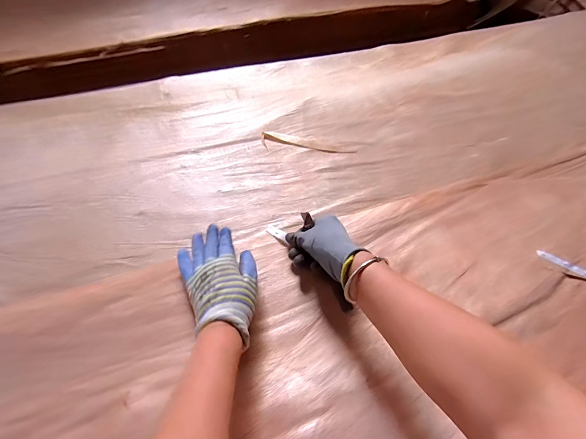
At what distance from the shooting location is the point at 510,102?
2.436 feet

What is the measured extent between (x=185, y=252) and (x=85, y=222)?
0.595 ft

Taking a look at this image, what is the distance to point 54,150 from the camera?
0.59 meters

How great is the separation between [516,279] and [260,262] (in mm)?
387

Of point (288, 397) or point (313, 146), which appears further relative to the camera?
point (313, 146)

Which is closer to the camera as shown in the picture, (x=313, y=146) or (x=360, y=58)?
(x=313, y=146)

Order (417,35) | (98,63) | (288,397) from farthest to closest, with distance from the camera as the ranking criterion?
(417,35), (98,63), (288,397)

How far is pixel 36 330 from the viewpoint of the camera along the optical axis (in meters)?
0.41

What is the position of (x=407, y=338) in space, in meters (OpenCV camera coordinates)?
(0.107, 0.111, 0.293)

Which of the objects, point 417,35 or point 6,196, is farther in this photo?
point 417,35

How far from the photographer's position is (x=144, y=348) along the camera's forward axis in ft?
1.31

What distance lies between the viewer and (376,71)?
31.11 inches

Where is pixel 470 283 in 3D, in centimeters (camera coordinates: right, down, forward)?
(26.7, 9.5, 47.2)

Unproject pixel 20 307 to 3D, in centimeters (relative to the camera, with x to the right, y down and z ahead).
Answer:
(-36.4, 11.7, 42.0)

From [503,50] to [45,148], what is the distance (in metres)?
1.09

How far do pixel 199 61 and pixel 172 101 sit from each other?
893mm

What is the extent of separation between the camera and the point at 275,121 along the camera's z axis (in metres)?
0.65

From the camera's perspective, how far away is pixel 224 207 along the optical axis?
52.4cm

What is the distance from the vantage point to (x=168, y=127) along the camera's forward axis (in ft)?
2.07

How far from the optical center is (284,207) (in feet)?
1.74

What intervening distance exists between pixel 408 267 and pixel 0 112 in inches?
34.20

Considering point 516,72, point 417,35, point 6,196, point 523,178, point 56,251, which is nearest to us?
point 56,251

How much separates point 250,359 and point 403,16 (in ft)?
6.21
